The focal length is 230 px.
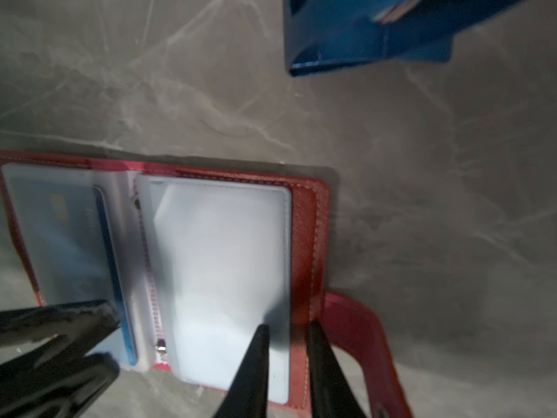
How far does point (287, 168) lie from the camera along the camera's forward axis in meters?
0.07

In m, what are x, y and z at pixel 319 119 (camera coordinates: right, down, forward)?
(0.011, -0.023, 0.065)

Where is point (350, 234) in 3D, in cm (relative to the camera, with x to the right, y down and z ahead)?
(2.2, 0.7, 7.2)

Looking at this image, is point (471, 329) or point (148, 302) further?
point (148, 302)

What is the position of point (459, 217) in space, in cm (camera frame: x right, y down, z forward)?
(4.9, 0.2, 6.4)

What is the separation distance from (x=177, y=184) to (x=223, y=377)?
0.08 metres

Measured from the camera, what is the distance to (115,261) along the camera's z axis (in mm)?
96

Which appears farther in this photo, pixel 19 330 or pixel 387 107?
pixel 19 330

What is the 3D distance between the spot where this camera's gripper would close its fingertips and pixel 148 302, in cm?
5.8

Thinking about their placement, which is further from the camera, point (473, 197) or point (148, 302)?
point (148, 302)

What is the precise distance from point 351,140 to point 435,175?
2.4 centimetres

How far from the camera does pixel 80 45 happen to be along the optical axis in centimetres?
7.6

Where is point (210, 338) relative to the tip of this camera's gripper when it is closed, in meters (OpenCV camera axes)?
(-0.029, 0.000, 0.000)

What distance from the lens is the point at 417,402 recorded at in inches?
3.26

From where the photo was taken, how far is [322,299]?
0.262 feet

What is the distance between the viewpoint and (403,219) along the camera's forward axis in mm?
67

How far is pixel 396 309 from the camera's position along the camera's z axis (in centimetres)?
7.5

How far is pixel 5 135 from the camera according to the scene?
0.10 metres

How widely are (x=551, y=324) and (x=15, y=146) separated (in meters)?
0.19

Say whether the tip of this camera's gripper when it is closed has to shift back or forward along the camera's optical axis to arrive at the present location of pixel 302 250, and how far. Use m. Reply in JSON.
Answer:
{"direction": "back", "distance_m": 0.020}

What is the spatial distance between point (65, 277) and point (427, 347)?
0.15 meters

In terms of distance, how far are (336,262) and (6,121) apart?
0.448ft

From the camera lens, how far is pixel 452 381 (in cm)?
7.8

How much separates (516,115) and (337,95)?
0.04 meters

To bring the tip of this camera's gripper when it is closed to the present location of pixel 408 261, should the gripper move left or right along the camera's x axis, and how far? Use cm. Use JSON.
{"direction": "right", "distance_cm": 3.8}
